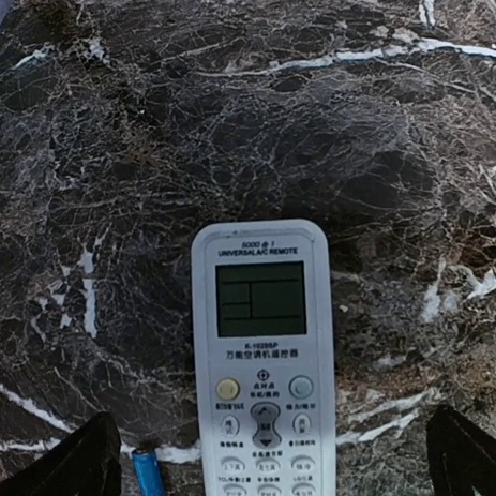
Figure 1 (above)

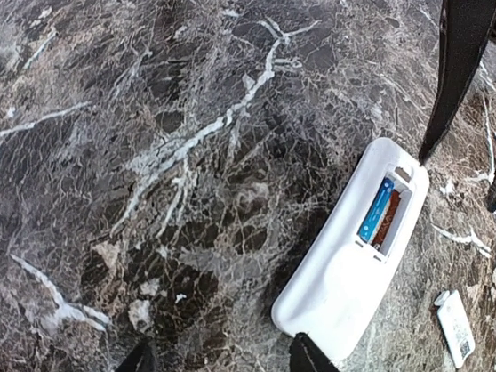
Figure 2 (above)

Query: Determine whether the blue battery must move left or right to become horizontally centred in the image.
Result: left
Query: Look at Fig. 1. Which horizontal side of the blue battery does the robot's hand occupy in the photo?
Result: right
